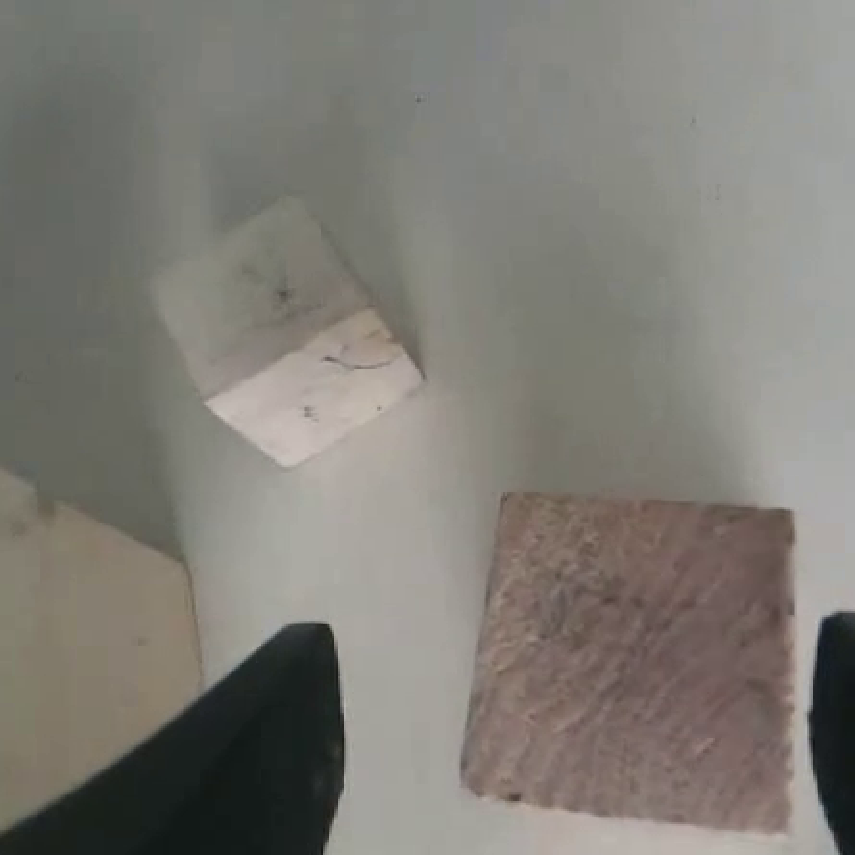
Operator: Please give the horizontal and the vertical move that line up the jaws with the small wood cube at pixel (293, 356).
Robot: Left by 5.9 cm / up by 1.6 cm
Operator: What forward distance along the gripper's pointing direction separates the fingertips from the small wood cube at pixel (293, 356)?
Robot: 9.6 cm
